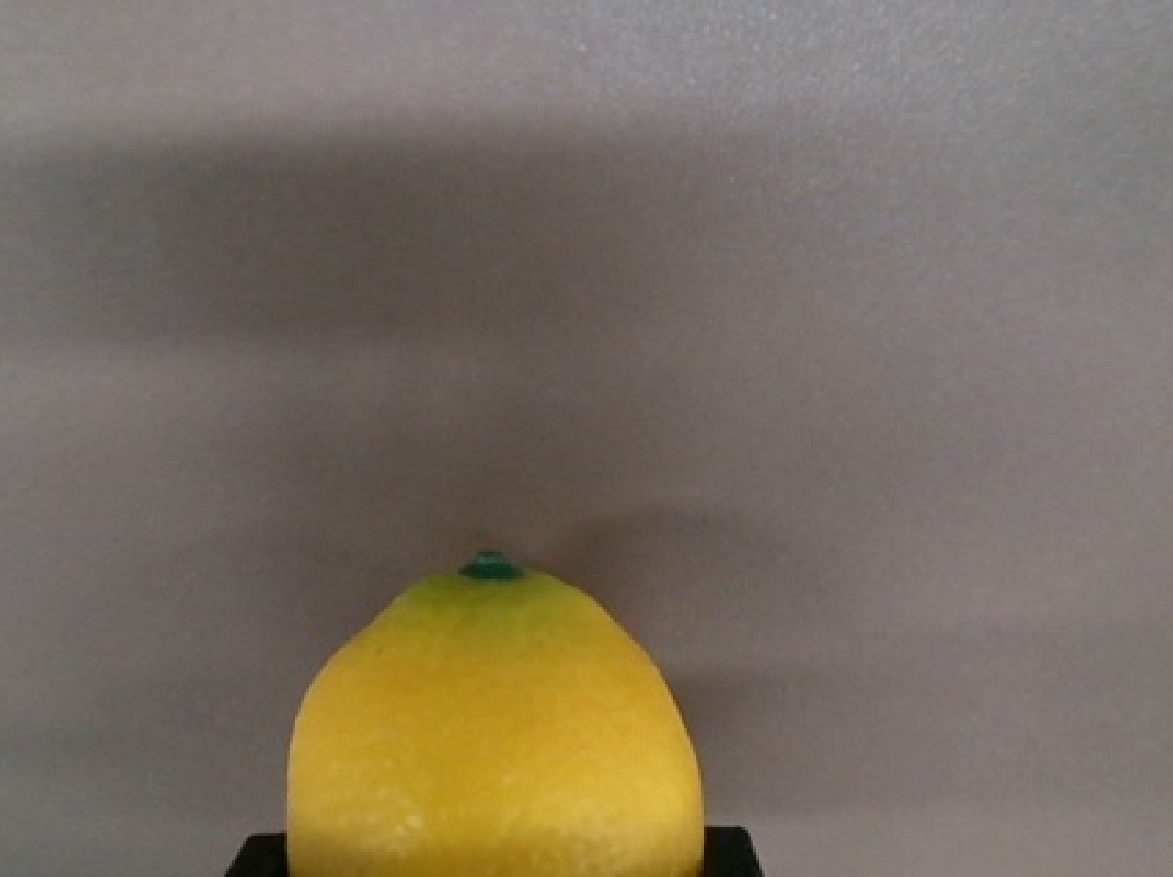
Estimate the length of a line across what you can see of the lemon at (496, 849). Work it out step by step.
Real size ≈ 5.4 cm
Endpoints: (288, 849), (699, 849)
Size in the image = 699 - 288 = 411 px
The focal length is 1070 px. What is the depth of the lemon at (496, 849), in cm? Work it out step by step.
Distance = focal length × real size / size in the image = 1070 × 5.4 / 411 = 14.1 cm
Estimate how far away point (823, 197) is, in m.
0.155
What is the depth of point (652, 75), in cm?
15.0
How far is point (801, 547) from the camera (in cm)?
17.3
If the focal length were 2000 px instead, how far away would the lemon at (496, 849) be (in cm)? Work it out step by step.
Distance = focal length × real size / size in the image = 2000 × 5.4 / 411 = 26.3 cm
